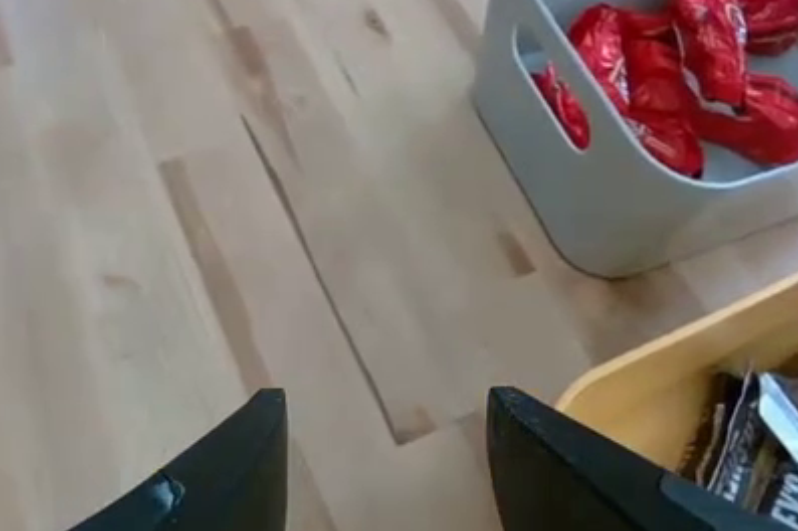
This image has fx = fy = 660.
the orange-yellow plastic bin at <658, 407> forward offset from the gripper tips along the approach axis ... 12.4 cm
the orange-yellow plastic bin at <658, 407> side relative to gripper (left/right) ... right
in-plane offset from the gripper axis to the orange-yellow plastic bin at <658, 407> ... 11.0 cm to the right; 6.5 cm down
